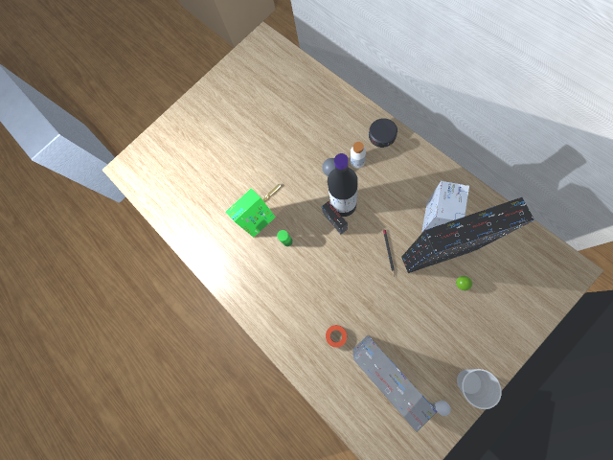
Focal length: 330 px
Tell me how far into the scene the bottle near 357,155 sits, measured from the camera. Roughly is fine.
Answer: Approx. 95 cm
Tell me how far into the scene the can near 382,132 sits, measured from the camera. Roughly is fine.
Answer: Approx. 100 cm
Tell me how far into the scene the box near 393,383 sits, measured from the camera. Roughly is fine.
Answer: Approx. 66 cm
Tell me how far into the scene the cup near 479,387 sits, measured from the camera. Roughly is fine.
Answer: Approx. 83 cm
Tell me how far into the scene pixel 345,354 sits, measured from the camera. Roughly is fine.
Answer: Approx. 89 cm
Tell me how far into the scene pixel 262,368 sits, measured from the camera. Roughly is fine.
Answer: Approx. 160 cm
